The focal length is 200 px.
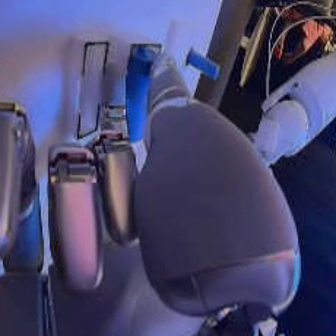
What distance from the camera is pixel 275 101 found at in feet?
1.221

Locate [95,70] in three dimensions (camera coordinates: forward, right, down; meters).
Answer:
(0.114, -0.046, -0.049)

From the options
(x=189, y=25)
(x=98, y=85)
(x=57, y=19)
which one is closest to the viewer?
(x=57, y=19)

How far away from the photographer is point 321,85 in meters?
0.327

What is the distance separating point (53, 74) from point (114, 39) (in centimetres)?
5.1

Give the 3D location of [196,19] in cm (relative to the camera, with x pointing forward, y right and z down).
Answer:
(22.4, 4.0, -15.2)

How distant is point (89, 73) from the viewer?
0.110m

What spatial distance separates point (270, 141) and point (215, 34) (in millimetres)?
191

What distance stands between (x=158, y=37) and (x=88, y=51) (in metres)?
0.092

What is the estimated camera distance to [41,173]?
12.2 cm

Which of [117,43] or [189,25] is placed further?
[189,25]

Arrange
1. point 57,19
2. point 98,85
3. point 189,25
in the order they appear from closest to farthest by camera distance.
point 57,19 → point 98,85 → point 189,25

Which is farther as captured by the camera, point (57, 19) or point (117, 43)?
point (117, 43)

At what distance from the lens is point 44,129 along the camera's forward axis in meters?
0.108

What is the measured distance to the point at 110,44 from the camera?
122 mm

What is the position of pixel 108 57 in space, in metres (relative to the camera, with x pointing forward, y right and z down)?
(0.122, -0.041, -0.060)

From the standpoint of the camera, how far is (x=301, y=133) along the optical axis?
1.096 ft

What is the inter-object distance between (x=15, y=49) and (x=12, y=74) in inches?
0.44

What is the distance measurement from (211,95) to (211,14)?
0.851 ft

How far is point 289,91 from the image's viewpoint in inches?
14.16

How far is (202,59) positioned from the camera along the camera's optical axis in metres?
0.229

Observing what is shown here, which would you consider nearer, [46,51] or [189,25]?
[46,51]

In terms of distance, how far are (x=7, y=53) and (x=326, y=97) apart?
1.600 feet
